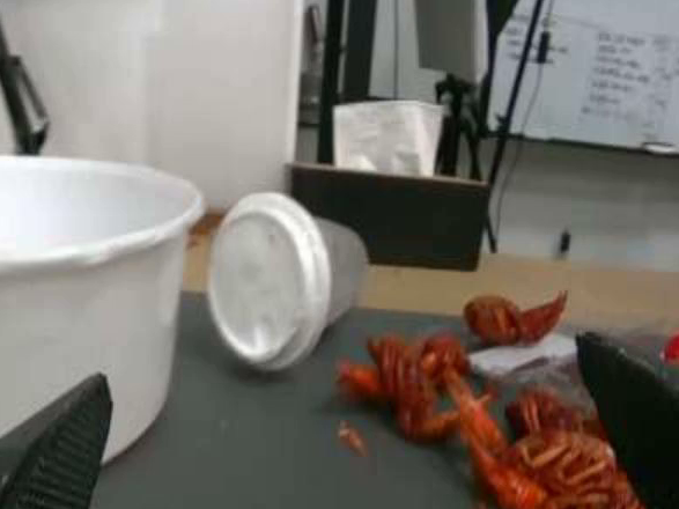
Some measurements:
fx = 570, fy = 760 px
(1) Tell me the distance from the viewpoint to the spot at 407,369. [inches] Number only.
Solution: 13.1
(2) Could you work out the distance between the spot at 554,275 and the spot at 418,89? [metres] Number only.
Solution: 2.117
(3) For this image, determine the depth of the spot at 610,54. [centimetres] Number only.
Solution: 255.9
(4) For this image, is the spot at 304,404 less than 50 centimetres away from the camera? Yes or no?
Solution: yes
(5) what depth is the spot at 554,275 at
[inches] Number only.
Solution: 27.5
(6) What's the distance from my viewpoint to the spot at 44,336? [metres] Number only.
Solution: 0.214
